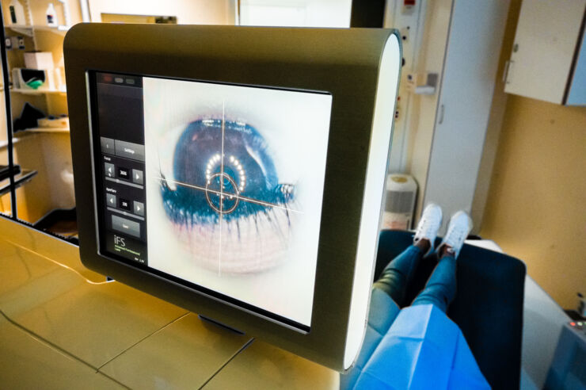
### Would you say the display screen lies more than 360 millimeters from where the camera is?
yes

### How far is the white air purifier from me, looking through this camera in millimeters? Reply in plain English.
From the look of it, the white air purifier is 4101 millimeters from the camera.

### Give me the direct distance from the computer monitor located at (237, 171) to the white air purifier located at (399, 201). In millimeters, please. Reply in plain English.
The 3D distance between the computer monitor located at (237, 171) and the white air purifier located at (399, 201) comes to 3680 millimeters.

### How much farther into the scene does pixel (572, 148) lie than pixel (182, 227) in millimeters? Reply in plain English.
The additional distance from the camera to pixel (572, 148), beyond pixel (182, 227), is 2357 millimeters.

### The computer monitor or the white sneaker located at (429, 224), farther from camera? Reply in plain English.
For the computer monitor versus the white sneaker located at (429, 224), the deeper object is the white sneaker.

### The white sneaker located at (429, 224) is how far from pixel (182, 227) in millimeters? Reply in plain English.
Going straight from pixel (182, 227) to the white sneaker located at (429, 224) covers 1849 millimeters.

